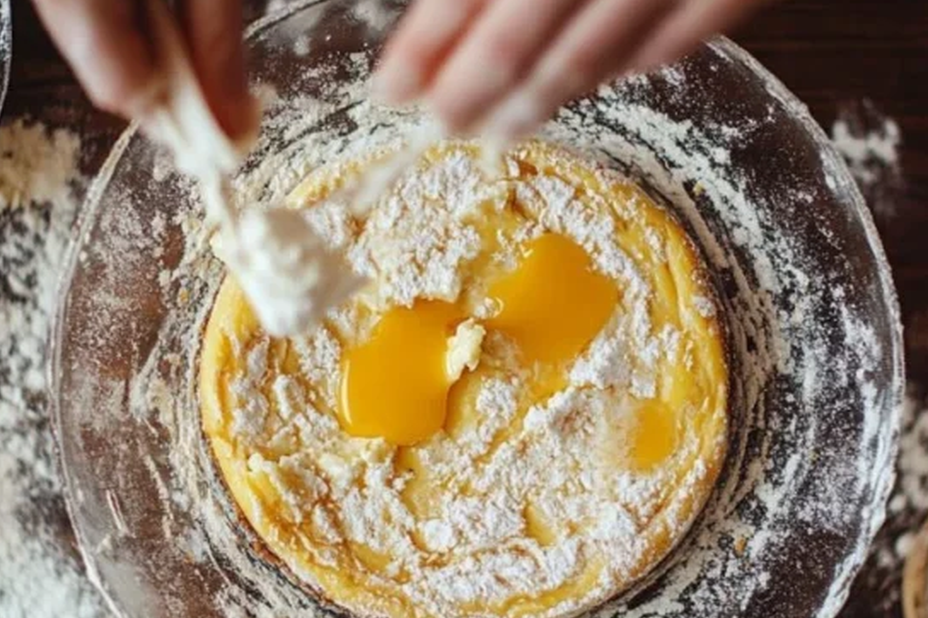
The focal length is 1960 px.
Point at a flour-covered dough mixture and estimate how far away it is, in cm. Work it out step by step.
Position in the image: (476, 396)
Endpoints: (251, 523), (701, 275)
Size in the image = √((701 − 251)² + (523 − 275)²) = 514 px
True size ≈ 13.2 cm
Distance from the camera = focal length × true size ÷ size in the image = 1960 × 13.2 ÷ 514 = 50.3 cm
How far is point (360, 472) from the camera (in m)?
0.505
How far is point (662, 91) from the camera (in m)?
0.521
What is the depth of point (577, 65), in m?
0.373
